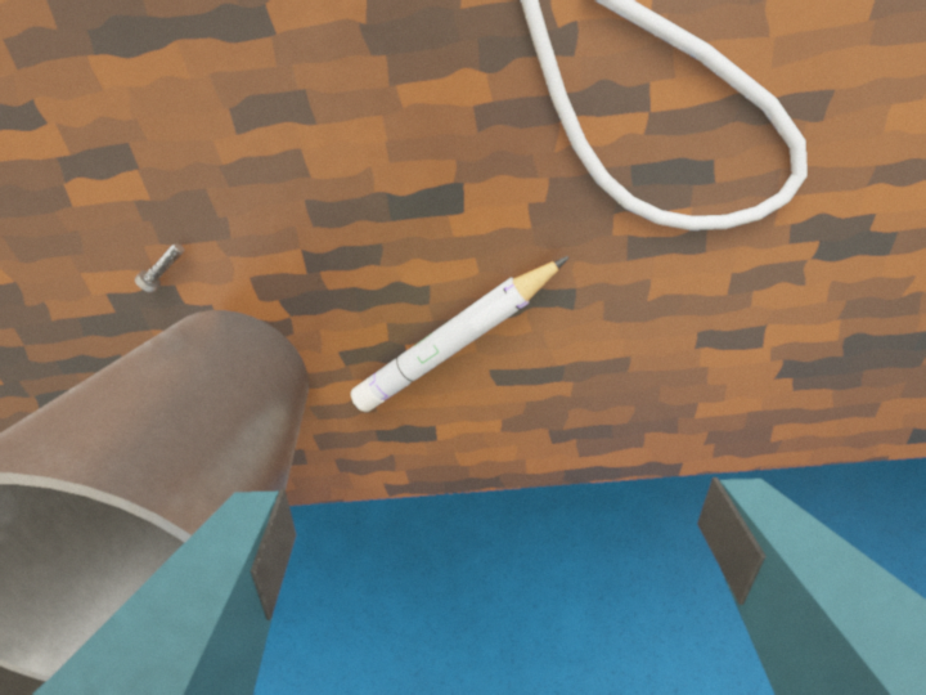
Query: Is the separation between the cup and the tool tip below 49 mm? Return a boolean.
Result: False
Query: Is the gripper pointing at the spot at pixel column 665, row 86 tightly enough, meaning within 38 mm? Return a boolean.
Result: False
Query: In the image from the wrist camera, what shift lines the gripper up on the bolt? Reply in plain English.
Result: Shift 112 mm to the left and 14 mm up.
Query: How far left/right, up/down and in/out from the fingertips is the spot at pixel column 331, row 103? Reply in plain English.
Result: 45 mm to the left, 66 mm up and 102 mm forward to get there.
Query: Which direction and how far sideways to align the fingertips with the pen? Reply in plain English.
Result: For the pen: 8 mm to the left.
